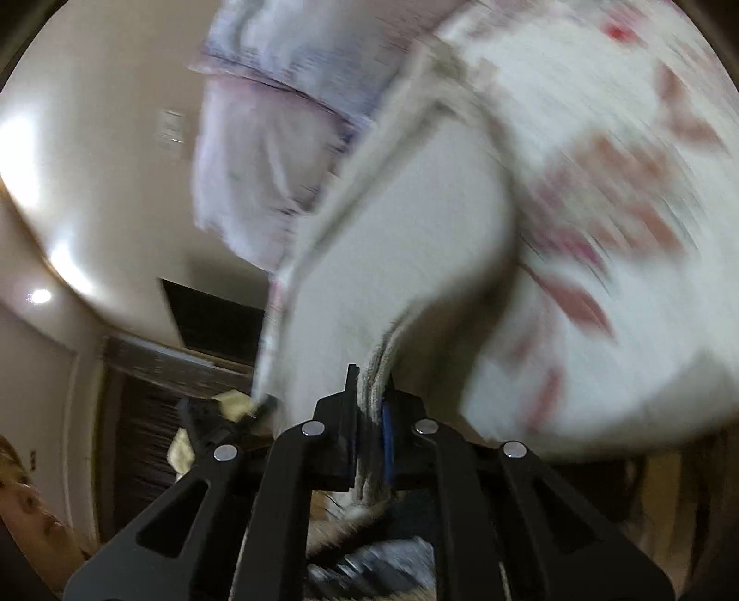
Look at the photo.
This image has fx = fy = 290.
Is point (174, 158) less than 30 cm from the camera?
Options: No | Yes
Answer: No
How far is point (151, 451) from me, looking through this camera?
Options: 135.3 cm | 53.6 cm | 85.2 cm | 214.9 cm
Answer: 214.9 cm
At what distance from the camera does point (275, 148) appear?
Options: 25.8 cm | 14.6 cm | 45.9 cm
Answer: 45.9 cm
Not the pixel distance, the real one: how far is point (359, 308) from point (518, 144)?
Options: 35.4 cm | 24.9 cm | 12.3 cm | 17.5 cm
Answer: 17.5 cm
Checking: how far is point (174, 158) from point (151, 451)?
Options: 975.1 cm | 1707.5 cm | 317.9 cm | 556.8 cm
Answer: 317.9 cm
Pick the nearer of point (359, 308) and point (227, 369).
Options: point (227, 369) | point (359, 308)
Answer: point (359, 308)
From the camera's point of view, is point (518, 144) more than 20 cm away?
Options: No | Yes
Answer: No
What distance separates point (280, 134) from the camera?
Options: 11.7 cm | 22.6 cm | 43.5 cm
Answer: 43.5 cm
